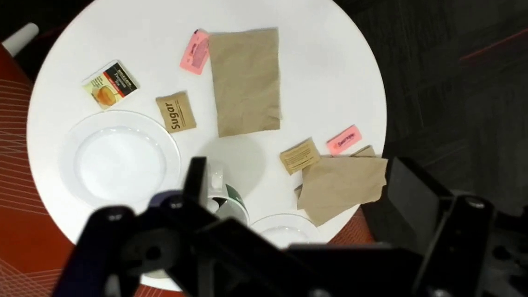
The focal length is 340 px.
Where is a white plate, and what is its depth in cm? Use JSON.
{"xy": [121, 154], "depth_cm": 54.3}
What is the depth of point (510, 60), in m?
1.498
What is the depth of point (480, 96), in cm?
154.4
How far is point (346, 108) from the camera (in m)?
0.583
